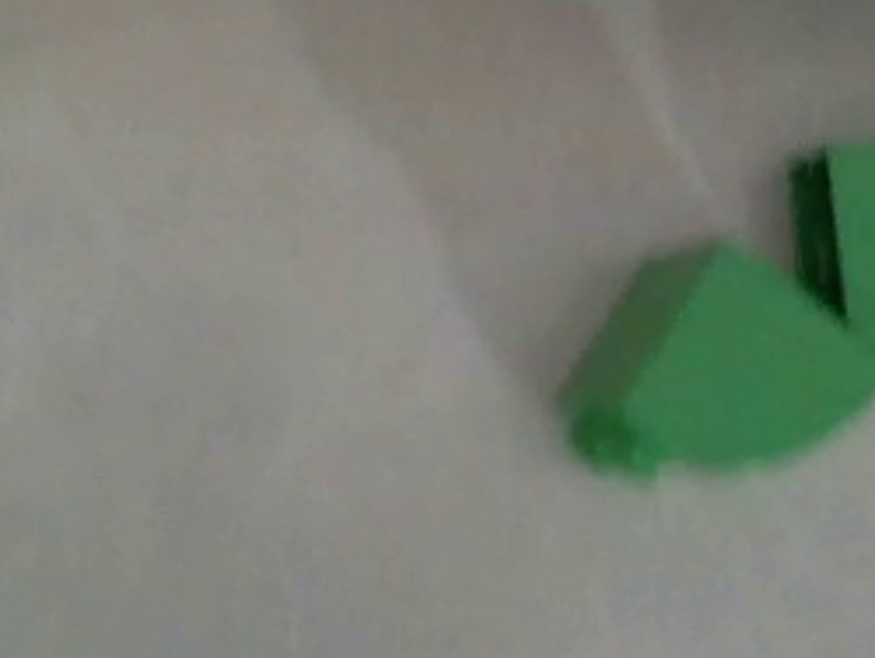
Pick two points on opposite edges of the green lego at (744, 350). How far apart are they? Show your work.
True size ≈ 3.0 cm
Endpoints: (660, 467), (792, 286)
Size in pixels = √((792 − 660)² + (467 − 286)²) = 224 px
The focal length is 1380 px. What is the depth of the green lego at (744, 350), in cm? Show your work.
Distance from the camera = focal length × true size ÷ size in pixels = 1380 × 3.0 ÷ 224 = 18.5 cm
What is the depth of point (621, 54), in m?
0.22
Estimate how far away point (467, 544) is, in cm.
20.3
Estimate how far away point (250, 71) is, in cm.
20.0
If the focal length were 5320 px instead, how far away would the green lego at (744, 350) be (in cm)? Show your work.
Distance from the camera = focal length × true size ÷ size in pixels = 5320 × 3.0 ÷ 224 = 71.2 cm
